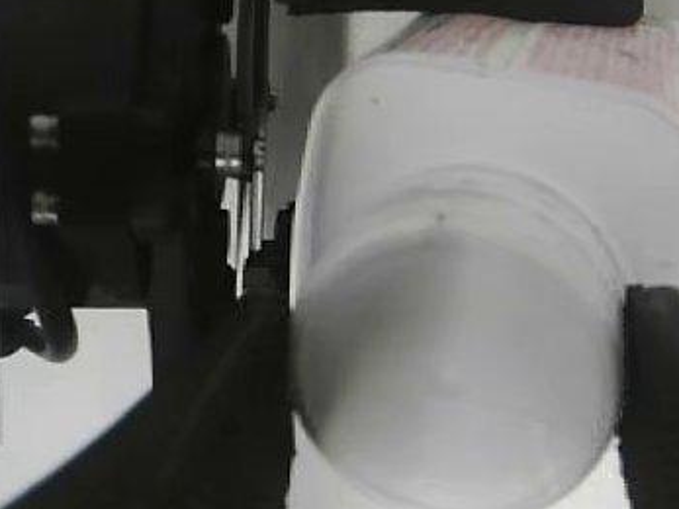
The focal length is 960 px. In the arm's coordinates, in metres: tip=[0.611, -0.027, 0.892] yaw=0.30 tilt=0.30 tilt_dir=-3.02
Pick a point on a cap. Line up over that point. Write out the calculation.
Cap: at (456, 382)
Where the gripper would land: (461, 360)
Gap right in the picture ≈ 0.004 m
Gap up in the picture ≈ 0.006 m (measured in the arm's xy plane; from this camera angle, the point appears below the landing spot)
Picture right, in the arm's axes = (cos(yaw), sin(yaw)) = (cos(0.30), sin(0.30)) = (0.955, 0.296)
Picture up, in the arm's axes = (-sin(yaw), cos(yaw)) = (-0.296, 0.955)
Move = gap right × picture right + gap up × picture up = 0.004 × (0.955, 0.296) + 0.006 × (-0.296, 0.955) = (0.002, 0.007) m
Goal = tip + move = (0.611, -0.027) + (0.002, 0.007) = (0.613, -0.020) m
Length of the move = √(0.002² + 0.007²) = 0.007 m
Lined up before the move (within 0.02 m)? 0.007 < 0.02, so yes
